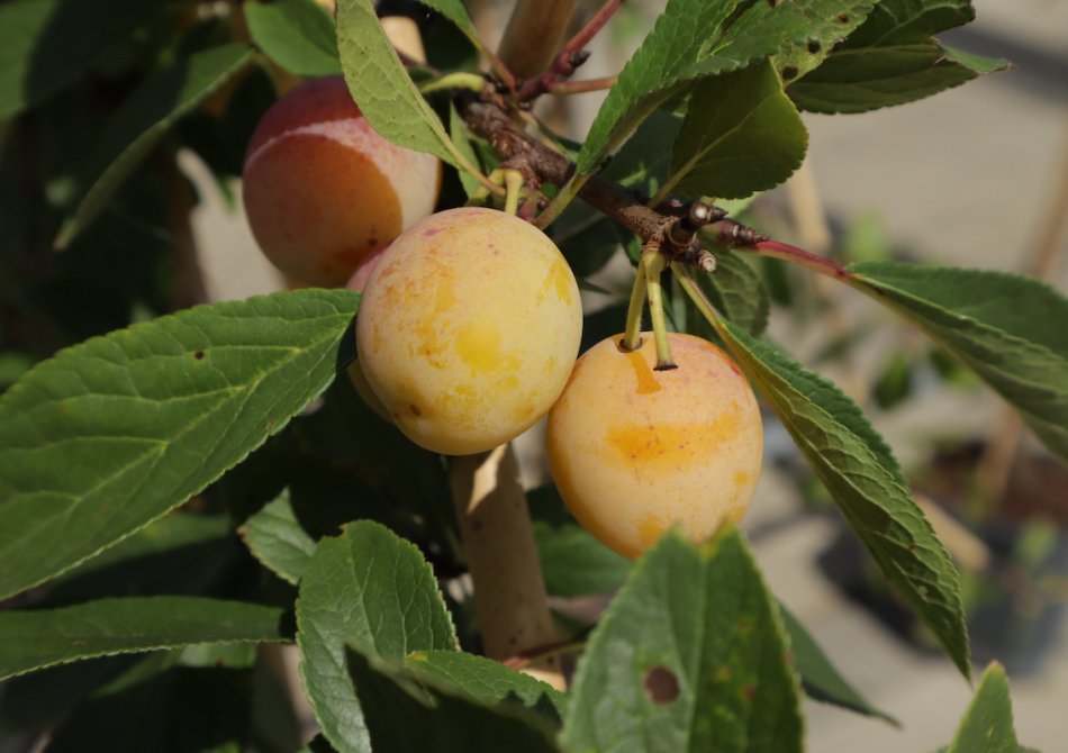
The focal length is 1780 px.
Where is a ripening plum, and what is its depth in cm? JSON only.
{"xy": [469, 329], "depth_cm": 26.3}
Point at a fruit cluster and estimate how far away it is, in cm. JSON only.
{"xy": [496, 329], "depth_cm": 26.3}
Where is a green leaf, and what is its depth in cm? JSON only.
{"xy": [861, 487], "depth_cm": 27.0}
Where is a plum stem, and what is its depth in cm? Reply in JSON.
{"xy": [657, 304], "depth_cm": 27.6}
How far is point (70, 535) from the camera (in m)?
0.28
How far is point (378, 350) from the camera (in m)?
0.27
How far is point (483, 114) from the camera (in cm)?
30.8
